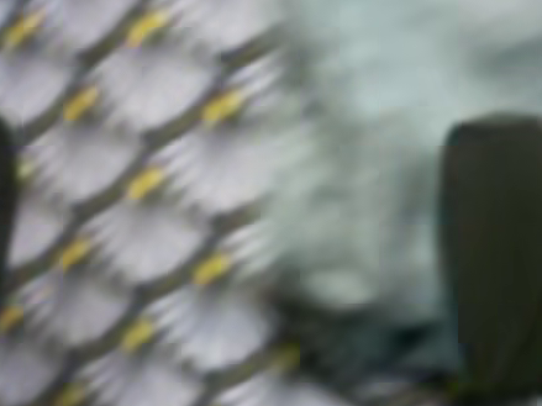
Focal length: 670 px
Identify the one closer to the camera: pixel (353, 378) or pixel (532, 179). Pixel (532, 179) is closest.
Pixel (445, 357) — depth? It's about 153mm away.
Is the camera closer to pixel (490, 66) than to pixel (150, 299)? Yes
Estimate the camera's range to pixel (342, 169). Its depth is about 156mm.
What distance is pixel (210, 273) from the camera at? Depth: 168mm.
Please give distance of pixel (445, 357) from pixel (490, 66). They're about 65mm apart.
Please give distance of pixel (342, 169) from pixel (532, 179). Approximately 82mm.
